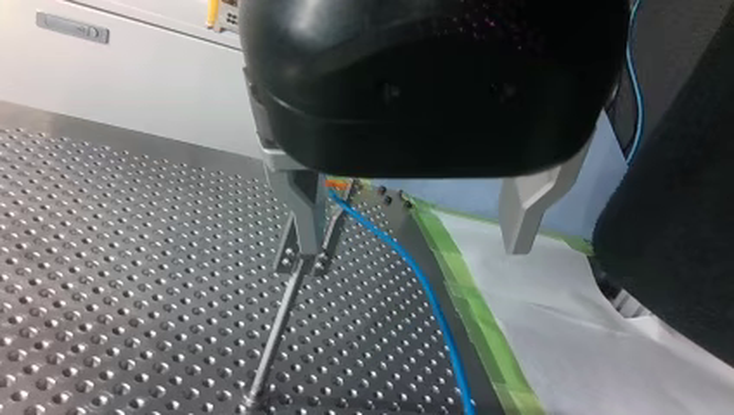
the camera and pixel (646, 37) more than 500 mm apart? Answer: yes
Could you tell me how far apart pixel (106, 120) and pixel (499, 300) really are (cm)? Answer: Roughly 85.2 cm.
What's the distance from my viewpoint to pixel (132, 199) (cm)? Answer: It's roughly 49.8 cm from the lens.
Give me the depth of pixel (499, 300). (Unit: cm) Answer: It's about 57.9 cm away.
